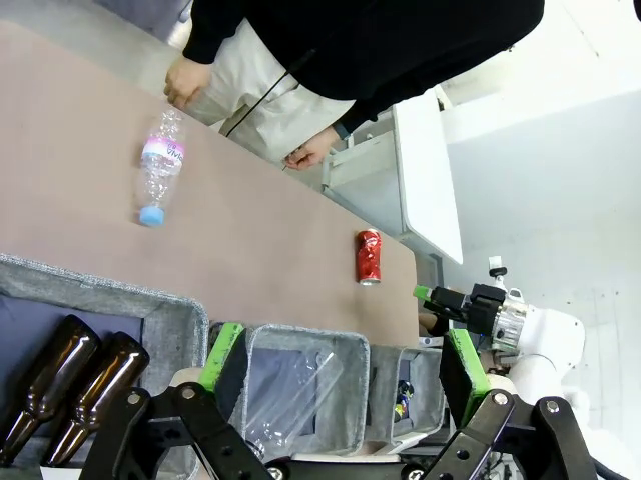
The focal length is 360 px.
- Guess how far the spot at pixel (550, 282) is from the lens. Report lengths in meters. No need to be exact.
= 2.94
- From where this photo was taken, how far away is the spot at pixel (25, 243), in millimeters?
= 327
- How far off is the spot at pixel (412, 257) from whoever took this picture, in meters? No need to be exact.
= 1.13
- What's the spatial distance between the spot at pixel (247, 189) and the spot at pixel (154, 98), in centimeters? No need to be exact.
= 23
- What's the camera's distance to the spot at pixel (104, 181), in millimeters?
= 427
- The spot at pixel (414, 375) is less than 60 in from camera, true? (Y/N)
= Y.
